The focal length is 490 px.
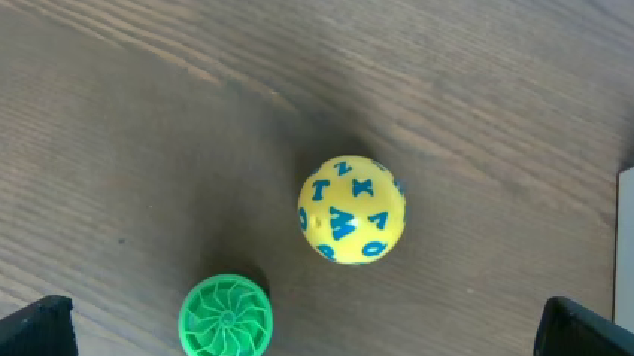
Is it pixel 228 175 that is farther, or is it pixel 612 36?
pixel 612 36

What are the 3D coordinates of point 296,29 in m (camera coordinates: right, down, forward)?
(-0.017, -0.118, 0.378)

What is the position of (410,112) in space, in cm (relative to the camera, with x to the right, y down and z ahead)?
(7.2, -5.1, 37.3)

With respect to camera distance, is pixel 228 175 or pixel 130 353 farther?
pixel 228 175

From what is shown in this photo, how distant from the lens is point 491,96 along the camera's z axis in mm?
396

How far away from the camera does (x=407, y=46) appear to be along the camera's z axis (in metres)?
0.395

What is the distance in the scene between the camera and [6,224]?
28.3 centimetres

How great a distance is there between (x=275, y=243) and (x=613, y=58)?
1.167 ft

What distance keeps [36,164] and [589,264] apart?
38.6 cm

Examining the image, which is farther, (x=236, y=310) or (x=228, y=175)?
(x=228, y=175)

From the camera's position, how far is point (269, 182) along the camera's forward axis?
329 millimetres

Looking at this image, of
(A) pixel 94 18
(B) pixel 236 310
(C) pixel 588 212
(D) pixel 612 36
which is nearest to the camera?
(B) pixel 236 310

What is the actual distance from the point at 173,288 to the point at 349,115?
0.565 ft

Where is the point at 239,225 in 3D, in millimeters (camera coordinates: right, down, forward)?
(-50, 30, 314)

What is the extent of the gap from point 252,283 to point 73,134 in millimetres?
155

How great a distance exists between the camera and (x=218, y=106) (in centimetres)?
34.0

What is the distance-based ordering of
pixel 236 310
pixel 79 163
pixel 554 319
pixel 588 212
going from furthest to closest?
1. pixel 588 212
2. pixel 79 163
3. pixel 236 310
4. pixel 554 319

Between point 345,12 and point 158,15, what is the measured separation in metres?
0.149

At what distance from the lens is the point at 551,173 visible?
1.250ft

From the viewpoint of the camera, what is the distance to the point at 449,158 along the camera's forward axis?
36.6 cm

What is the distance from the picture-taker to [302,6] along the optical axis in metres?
0.388

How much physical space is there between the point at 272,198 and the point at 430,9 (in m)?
0.224

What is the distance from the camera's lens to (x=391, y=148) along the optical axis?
0.358m
